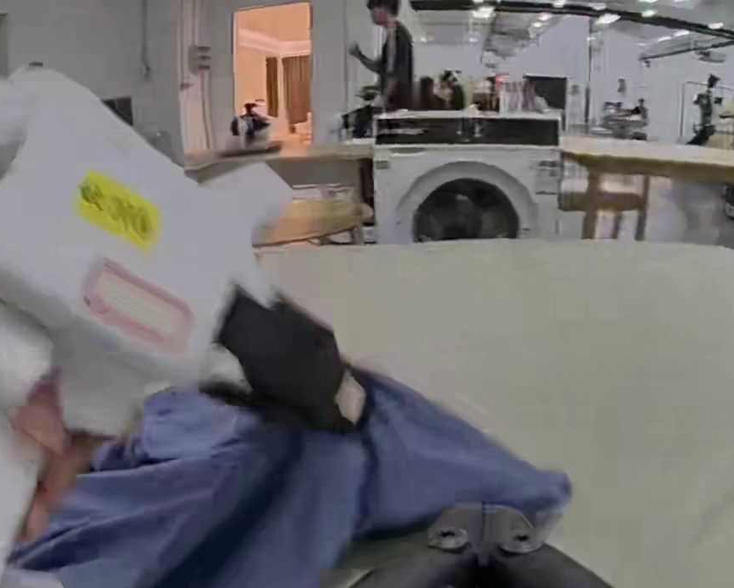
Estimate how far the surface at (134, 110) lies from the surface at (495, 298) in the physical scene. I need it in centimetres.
roughly 641.0 cm
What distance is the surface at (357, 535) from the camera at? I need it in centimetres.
roughly 32.6 cm
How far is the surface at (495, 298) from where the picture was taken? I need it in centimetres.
roughly 74.5 cm
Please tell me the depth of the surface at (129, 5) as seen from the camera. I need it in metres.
roughly 5.179 m
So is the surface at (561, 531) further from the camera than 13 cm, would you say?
yep
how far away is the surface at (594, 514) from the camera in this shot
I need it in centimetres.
roughly 32.0 cm
